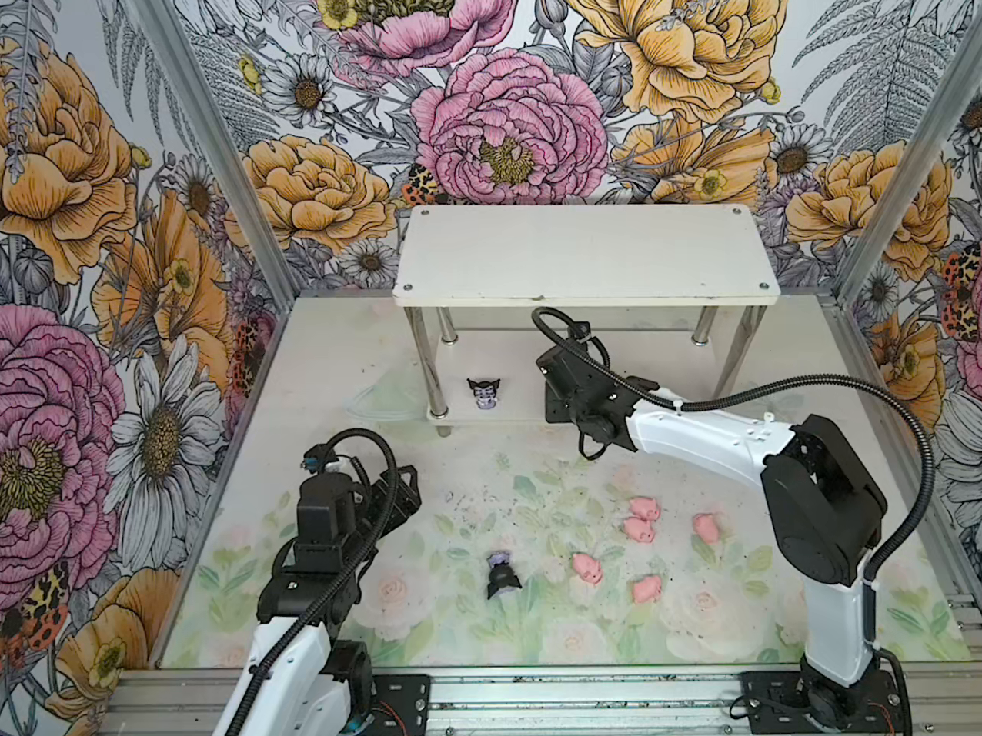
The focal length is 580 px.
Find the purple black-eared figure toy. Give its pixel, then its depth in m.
(485, 393), 0.927 m
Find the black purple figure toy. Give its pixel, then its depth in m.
(501, 576), 0.838 m
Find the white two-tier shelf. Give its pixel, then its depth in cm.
(447, 260), 79.6 cm
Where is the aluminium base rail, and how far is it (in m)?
(523, 704), 0.767 m
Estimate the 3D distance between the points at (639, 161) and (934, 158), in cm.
50.0
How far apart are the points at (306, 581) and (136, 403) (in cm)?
40.9
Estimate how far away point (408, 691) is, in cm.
76.1
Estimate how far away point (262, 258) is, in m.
1.148
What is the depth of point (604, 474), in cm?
97.4
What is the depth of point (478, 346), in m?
1.074
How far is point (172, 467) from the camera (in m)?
0.882
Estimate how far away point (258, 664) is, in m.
0.522
